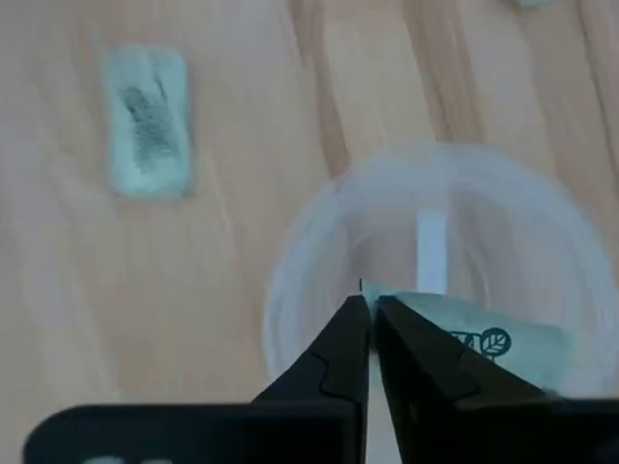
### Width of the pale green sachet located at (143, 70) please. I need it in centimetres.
The pale green sachet located at (143, 70): about 3.3 centimetres.

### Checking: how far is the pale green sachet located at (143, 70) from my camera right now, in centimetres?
Roughly 17.4 centimetres from the viewpoint.

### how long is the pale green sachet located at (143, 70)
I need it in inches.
It comes to about 2.6 inches.

